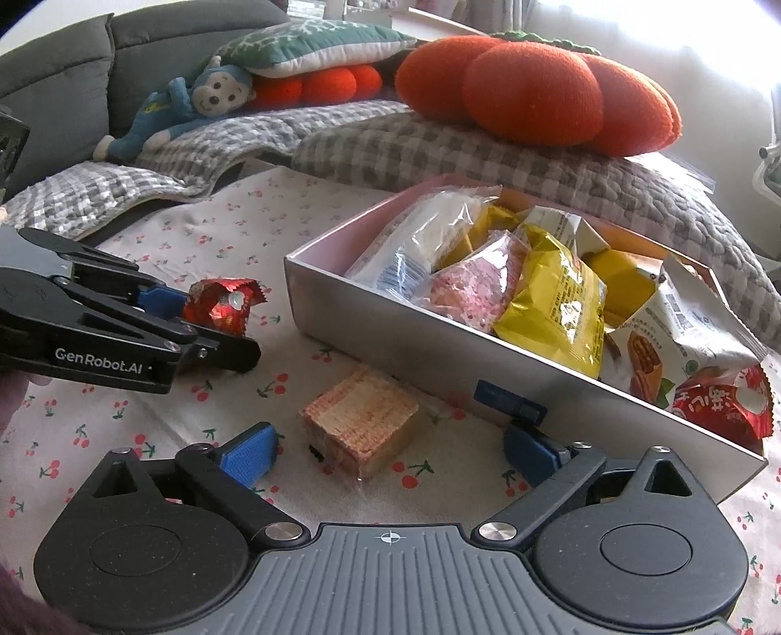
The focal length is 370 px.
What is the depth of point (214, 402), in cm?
16.7
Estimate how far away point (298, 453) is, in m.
0.148
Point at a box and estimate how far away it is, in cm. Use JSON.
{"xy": [492, 378], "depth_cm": 14.3}
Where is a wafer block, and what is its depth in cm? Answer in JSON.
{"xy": [361, 422], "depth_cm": 13.8}
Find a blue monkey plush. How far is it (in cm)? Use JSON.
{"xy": [174, 111], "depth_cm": 47.4}
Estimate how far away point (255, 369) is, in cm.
18.6
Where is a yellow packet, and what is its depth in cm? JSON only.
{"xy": [554, 318], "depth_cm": 14.2}
